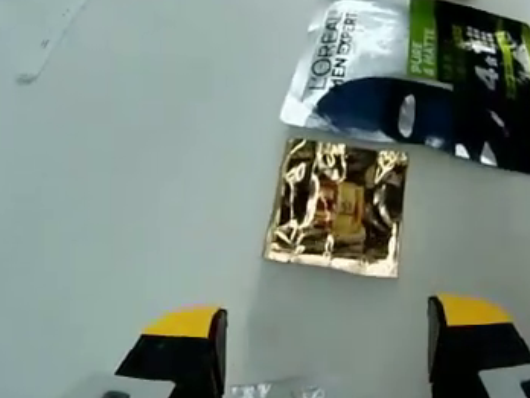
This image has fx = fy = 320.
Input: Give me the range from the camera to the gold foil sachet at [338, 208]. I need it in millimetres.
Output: about 155 mm
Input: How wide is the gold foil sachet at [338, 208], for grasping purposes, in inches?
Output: about 2.5 in
